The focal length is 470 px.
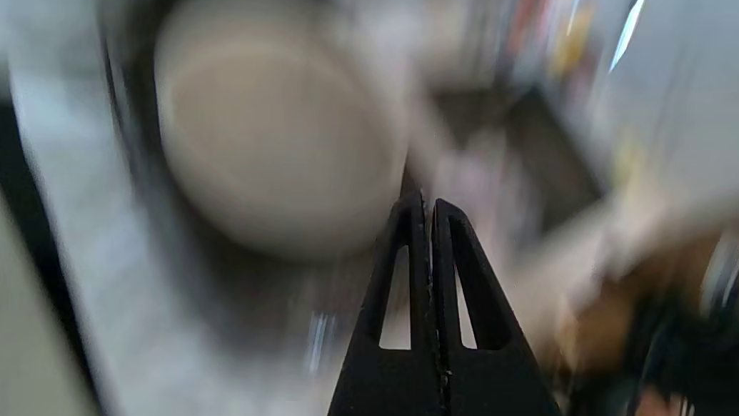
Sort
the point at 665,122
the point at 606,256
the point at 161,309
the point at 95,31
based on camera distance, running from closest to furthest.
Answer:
the point at 161,309 → the point at 95,31 → the point at 606,256 → the point at 665,122

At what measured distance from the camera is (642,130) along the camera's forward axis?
1166 millimetres

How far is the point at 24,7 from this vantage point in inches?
19.55

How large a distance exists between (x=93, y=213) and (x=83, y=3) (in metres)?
0.244

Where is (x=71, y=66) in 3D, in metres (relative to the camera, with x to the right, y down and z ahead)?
(-0.328, -0.155, 0.520)

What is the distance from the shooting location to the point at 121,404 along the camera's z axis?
1.337 ft

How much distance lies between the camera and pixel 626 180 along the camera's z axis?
3.639 feet

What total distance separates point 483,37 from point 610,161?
1.416 feet

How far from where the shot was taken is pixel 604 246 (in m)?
0.955

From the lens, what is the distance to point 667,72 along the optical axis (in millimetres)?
1099

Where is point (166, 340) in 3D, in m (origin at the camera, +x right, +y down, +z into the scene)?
(-0.197, 0.129, 0.445)

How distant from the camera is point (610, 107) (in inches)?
46.57

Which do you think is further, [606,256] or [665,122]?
[665,122]

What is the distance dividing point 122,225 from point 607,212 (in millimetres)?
957

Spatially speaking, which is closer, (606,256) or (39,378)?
(39,378)

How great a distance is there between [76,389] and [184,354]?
3.60 inches

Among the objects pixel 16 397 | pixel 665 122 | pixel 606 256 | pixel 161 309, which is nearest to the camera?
pixel 16 397

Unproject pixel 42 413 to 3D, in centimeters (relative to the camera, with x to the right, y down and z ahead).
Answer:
(-27.5, 17.3, 38.2)

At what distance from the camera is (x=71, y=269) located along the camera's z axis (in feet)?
1.445

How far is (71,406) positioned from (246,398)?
0.492ft

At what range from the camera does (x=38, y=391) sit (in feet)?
1.273

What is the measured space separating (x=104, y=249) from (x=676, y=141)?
121.0 centimetres

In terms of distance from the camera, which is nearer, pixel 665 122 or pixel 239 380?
pixel 239 380
